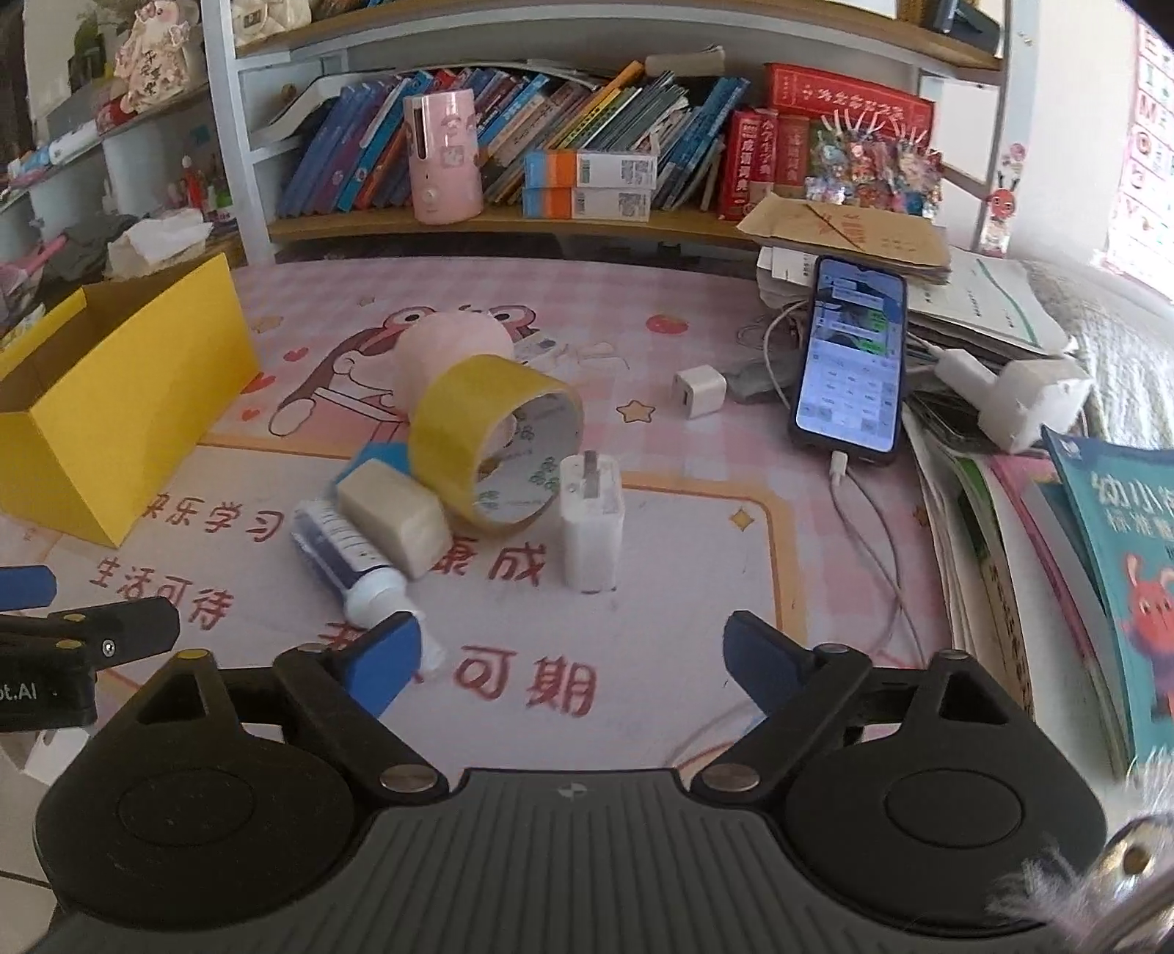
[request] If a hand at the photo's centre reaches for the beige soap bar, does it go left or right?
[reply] left
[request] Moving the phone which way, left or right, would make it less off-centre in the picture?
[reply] left
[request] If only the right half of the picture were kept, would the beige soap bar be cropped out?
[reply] yes
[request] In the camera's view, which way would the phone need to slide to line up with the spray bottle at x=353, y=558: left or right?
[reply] left
